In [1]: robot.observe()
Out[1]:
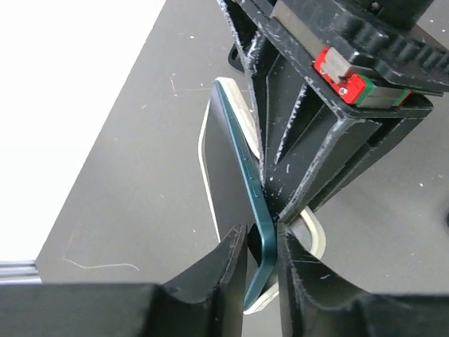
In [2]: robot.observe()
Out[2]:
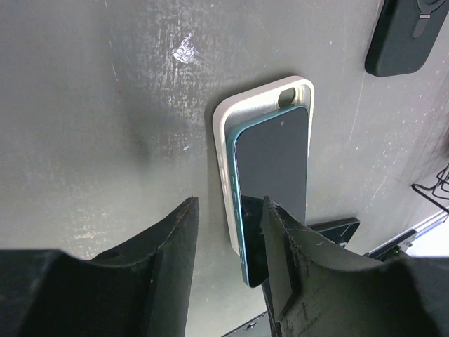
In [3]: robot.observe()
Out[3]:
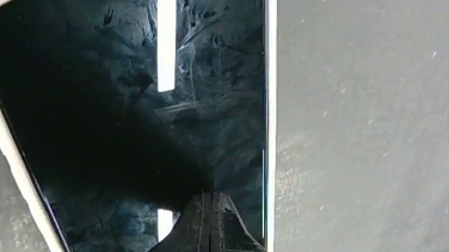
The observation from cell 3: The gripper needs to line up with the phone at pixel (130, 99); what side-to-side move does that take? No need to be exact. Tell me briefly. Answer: Roughly 0.02 m to the left for the phone at pixel (130, 99).
